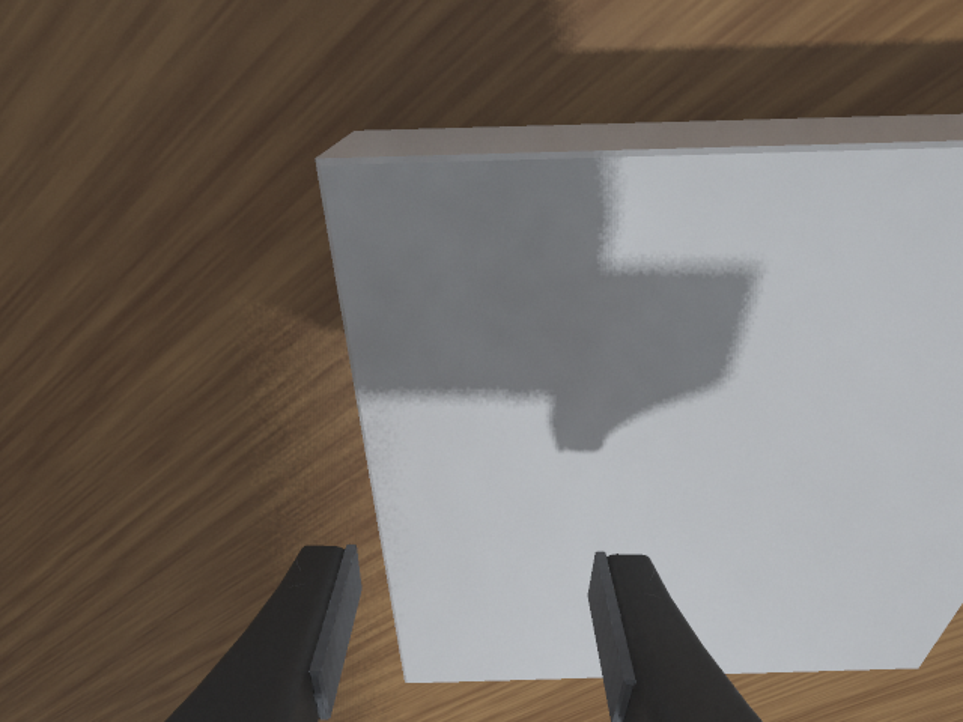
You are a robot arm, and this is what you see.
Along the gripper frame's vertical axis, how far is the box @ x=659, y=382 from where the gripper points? up by 1.9cm
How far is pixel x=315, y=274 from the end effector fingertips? 7.1cm
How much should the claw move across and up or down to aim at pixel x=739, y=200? right by 3.9cm, then up by 5.1cm
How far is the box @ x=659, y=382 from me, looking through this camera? 9.5cm
